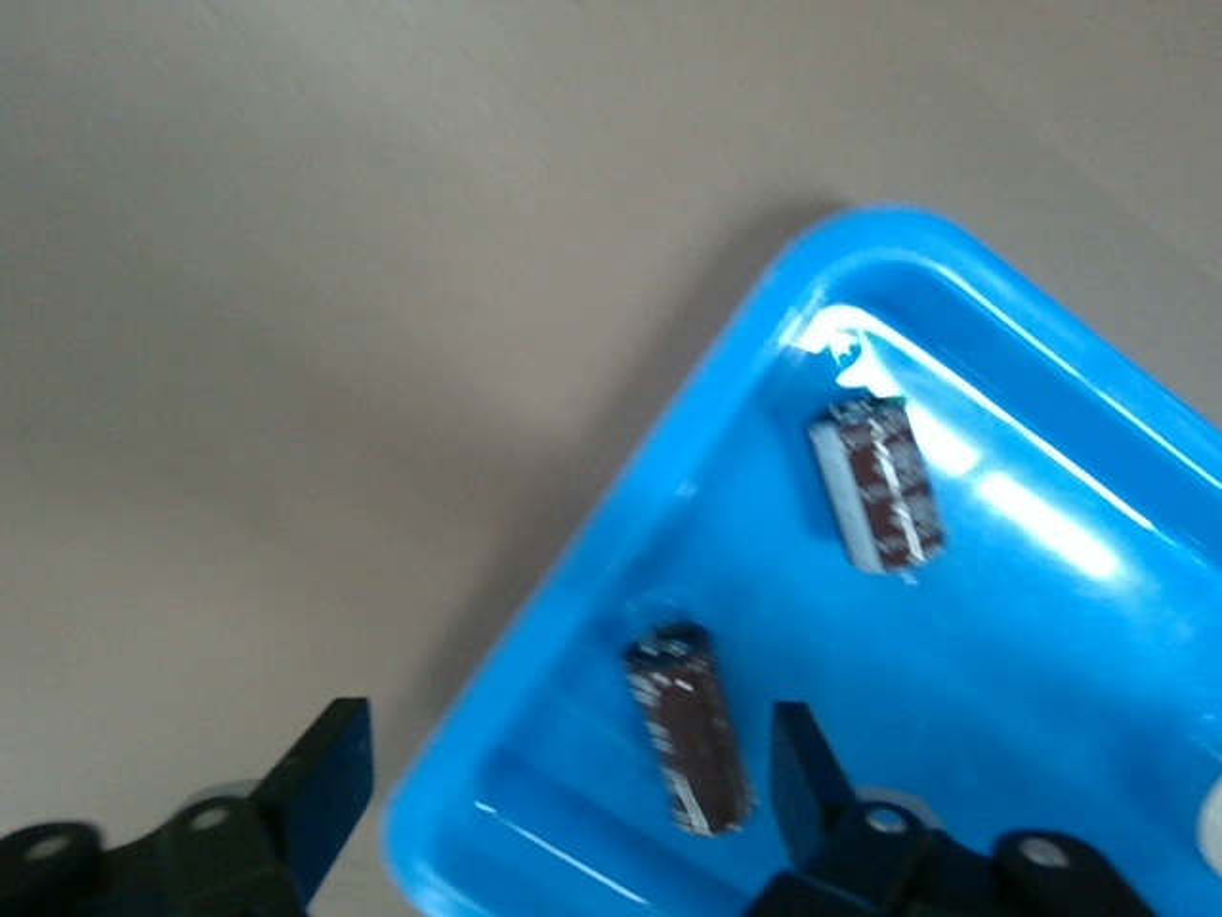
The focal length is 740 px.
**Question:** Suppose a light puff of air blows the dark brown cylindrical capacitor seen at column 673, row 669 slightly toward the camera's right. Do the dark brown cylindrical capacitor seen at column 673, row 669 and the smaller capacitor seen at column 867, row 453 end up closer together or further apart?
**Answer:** Closer together.

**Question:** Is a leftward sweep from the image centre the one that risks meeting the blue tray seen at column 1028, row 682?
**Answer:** No.

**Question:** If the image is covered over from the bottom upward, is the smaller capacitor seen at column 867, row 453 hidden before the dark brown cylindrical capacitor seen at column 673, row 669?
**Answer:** No.

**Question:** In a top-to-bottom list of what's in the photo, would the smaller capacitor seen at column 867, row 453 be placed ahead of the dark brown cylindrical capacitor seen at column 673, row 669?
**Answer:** Yes.

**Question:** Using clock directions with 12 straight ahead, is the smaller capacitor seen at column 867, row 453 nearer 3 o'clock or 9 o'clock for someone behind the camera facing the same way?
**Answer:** 3 o'clock.

